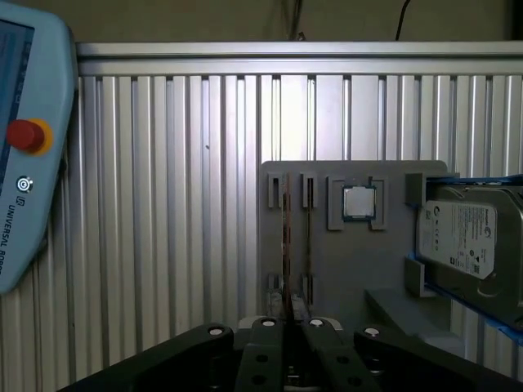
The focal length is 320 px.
The small square processor chip has a width of 0.03 metres.
Measured from the camera, the farther of the small square processor chip and the silver hard drive is the small square processor chip.
The grey holder sits 0.36 metres from the camera.
The small square processor chip at (x=359, y=202) and the grey holder at (x=352, y=277) are 0.08 metres apart.
